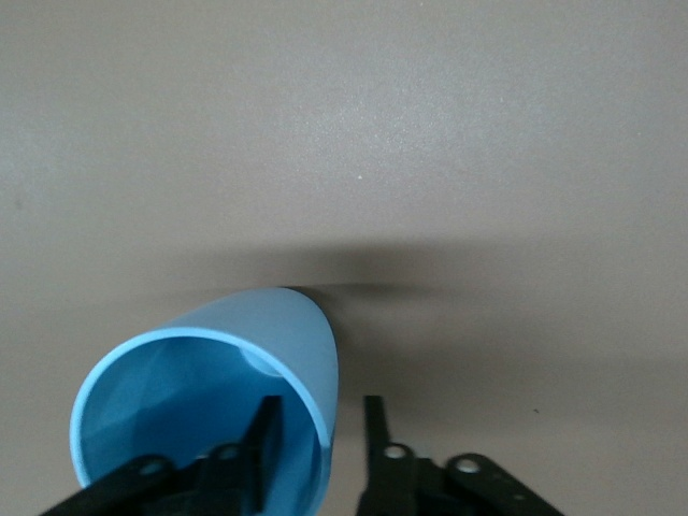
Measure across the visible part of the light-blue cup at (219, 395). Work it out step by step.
Actual span ~ 7.8 cm
Edge pixels: (84, 382), (336, 408)
Apparent span = sqrt((336 - 84)**2 + (408 - 382)**2) = 253 px
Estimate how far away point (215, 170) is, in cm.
21.0
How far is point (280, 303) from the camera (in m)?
0.183
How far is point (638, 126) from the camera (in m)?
0.192
